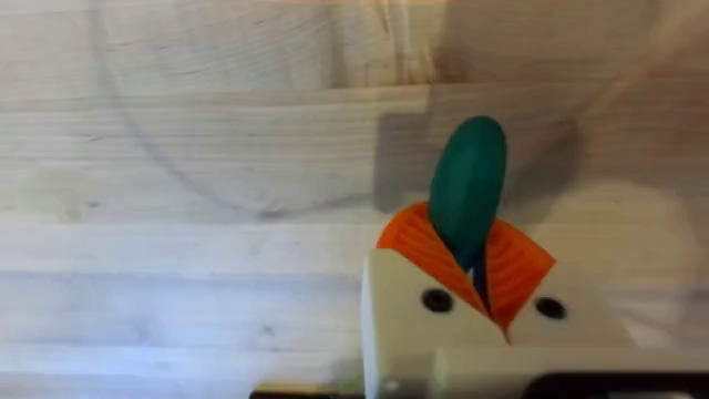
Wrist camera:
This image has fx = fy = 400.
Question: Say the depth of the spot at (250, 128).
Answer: around 23.9 cm

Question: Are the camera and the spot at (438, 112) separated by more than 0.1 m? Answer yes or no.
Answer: yes

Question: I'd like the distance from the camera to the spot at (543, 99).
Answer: around 21.4 cm

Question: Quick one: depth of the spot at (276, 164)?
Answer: around 25.2 cm

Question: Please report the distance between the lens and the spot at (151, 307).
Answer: around 34.0 cm

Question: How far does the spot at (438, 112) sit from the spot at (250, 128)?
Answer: around 10.9 cm

